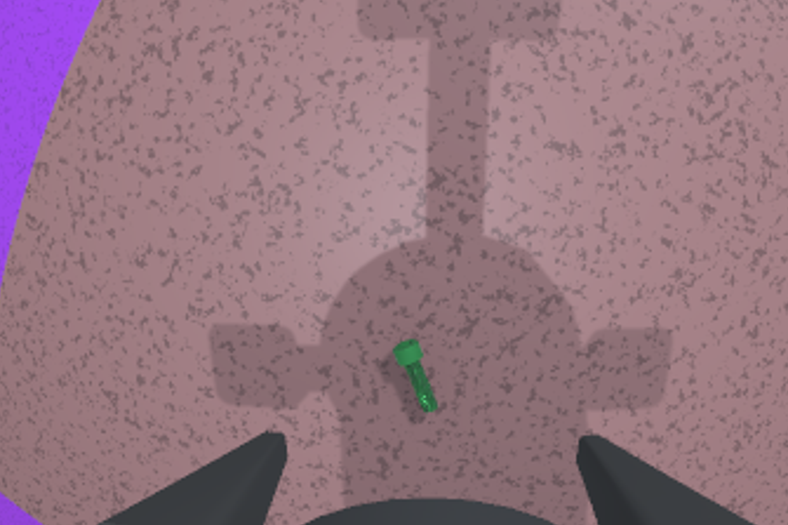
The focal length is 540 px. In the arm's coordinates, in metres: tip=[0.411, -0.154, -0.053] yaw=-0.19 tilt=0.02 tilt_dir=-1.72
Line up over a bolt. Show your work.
Bolt: pixel (415, 373)
Going straight down, the gripper lands at: (432, 399)
Error right in the image: about -0.006 m
Error up in the image: about 0.011 m
Image right, in the arm's axes = (cos(yaw), sin(yaw)) = (cos(-0.19), sin(-0.19)) = (0.982, -0.189)
Image up, in the arm's axes = (-sin(yaw), cos(yaw)) = (0.189, 0.982)
Move = error right * image right + error up * image up = -0.006 * (0.982, -0.189) + 0.011 * (0.189, 0.982) = (-0.004, 0.012) m
Goal = tip + move = (0.411, -0.154) + (-0.004, 0.012) = (0.407, -0.142) m
Distance to move = sqrt((-0.004)^2 + 0.012^2) = 0.013 m
Lined up before the move (within 0.02 m)? 0.013 < 0.02, so yes
